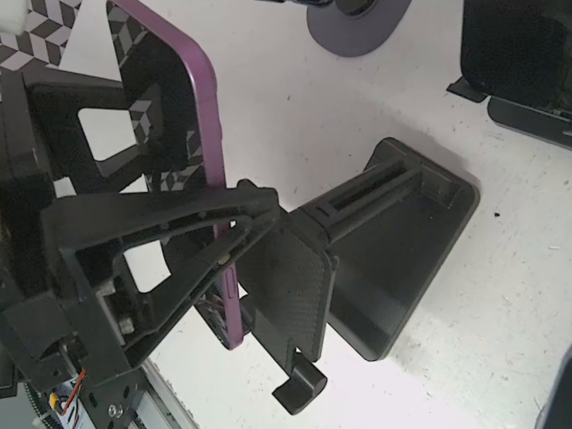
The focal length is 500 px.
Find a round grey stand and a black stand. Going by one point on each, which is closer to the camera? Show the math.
Round grey stand: pixel (348, 36), depth ≈ 34.5 cm
Black stand: pixel (398, 239), depth ≈ 29.4 cm
Compare the depths: 29.4 < 34.5
Answer: black stand
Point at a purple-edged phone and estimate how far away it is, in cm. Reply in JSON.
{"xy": [169, 76], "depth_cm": 17.7}
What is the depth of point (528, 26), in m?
0.195
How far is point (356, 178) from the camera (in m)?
0.266
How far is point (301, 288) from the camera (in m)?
0.227
